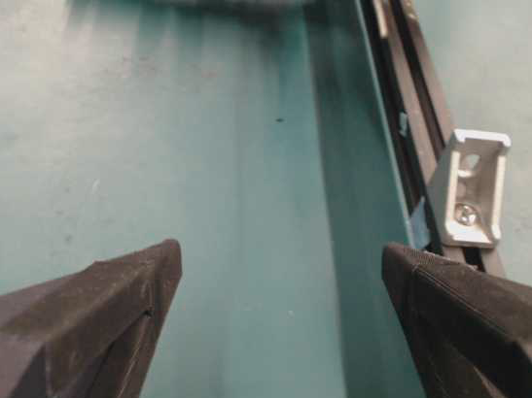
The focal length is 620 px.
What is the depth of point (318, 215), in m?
0.260
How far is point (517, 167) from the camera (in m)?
0.301
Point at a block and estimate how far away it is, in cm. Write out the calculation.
Location: (473, 189)
Endpoints: (460, 247), (473, 130)
Size in pixels = √((473 - 460)² + (247 - 130)²) = 118 px
Actual size ≈ 3.9 cm
Depth = focal length × actual size / size in pixels = 620 × 3.9 / 118 = 20.5 cm
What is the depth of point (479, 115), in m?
0.327
